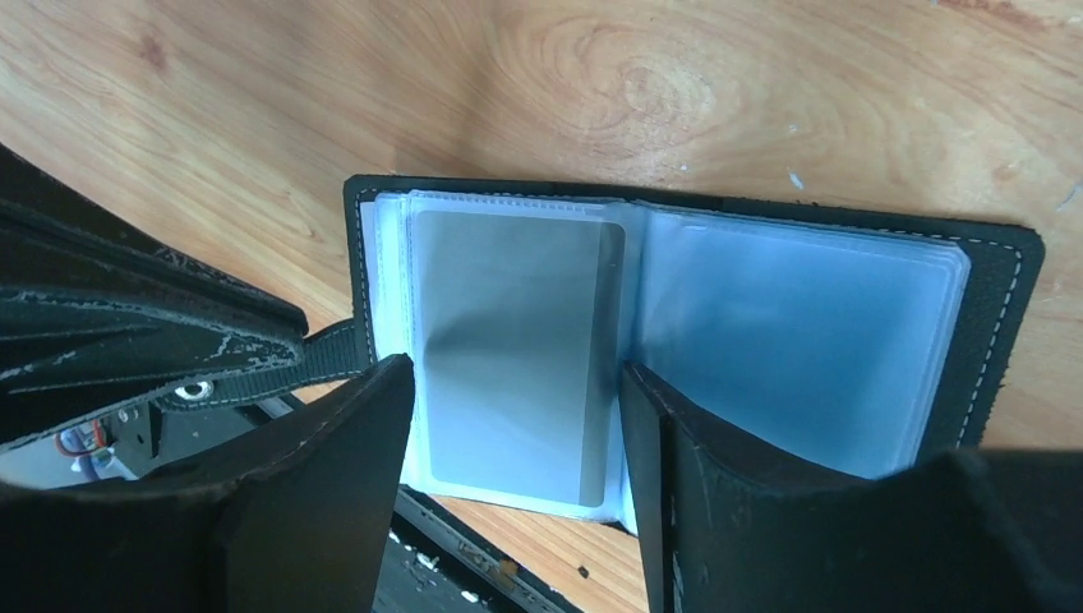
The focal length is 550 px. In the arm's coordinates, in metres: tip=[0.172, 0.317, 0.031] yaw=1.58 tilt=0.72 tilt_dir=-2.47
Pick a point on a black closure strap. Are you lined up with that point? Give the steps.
Black closure strap: at (332, 360)
Spot straight below the gripper: (514, 369)
Gap right in the image ≈ -0.051 m
Gap up in the image ≈ -0.001 m
Image right, in the arm's axes = (cos(yaw), sin(yaw)) = (cos(1.58), sin(1.58)) = (-0.009, 1.000)
Image up, in the arm's axes = (-sin(yaw), cos(yaw)) = (-1.000, -0.009)
Move = gap right × image right + gap up × image up = -0.051 × (-0.009, 1.000) + (-0.001) × (-1.000, -0.009) = (0.001, -0.051) m
Target = tip + move = (0.172, 0.317) + (0.001, -0.051) = (0.173, 0.266) m
Length of the move = √(0.001² + (-0.051)²) = 0.051 m
Lined up (within 0.02 m)? 0.051 ≥ 0.02, so no
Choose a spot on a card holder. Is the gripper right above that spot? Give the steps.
Card holder: at (806, 312)
Spot straight below the gripper: (514, 369)
Gap right in the image ≈ 0.068 m
Gap up in the image ≈ 0.024 m
Image right, in the arm's axes = (cos(yaw), sin(yaw)) = (cos(1.58), sin(1.58)) = (-0.009, 1.000)
Image up, in the arm's axes = (-sin(yaw), cos(yaw)) = (-1.000, -0.009)
Move = gap right × image right + gap up × image up = 0.068 × (-0.009, 1.000) + 0.024 × (-1.000, -0.009) = (-0.025, 0.068) m
Target = tip + move = (0.172, 0.317) + (-0.025, 0.068) = (0.147, 0.385) m
Length of the move = √((-0.025)² + 0.068²) = 0.072 m
Lined up (within 0.02 m)? 0.072 ≥ 0.02, so no
